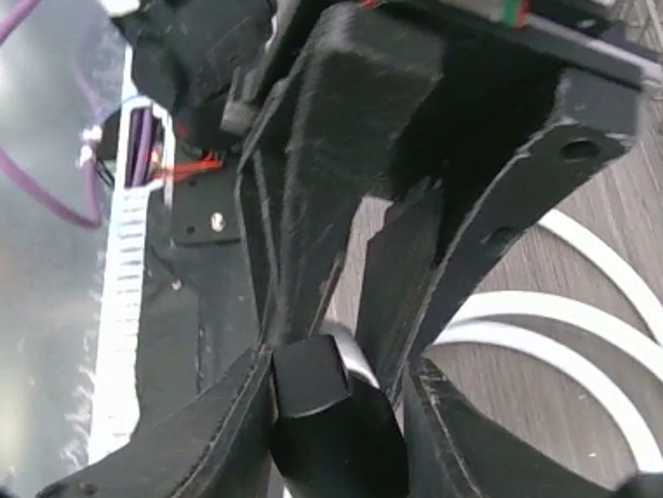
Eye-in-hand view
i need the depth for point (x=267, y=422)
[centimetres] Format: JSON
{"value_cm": 13.8}
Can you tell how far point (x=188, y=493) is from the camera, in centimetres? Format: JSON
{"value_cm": 7.6}
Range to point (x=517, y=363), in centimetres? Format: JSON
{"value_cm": 41.3}
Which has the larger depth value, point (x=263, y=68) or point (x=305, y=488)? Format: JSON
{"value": "point (x=263, y=68)"}
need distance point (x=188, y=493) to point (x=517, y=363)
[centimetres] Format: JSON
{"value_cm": 36.4}
